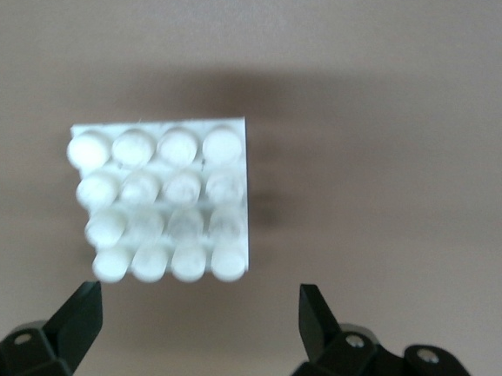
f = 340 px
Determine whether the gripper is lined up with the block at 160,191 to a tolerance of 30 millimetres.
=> no
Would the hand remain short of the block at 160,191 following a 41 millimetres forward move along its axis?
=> yes
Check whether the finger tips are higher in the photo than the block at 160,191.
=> no
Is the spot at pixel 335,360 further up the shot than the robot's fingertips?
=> no
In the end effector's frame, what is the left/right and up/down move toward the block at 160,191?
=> left: 39 millimetres and up: 31 millimetres
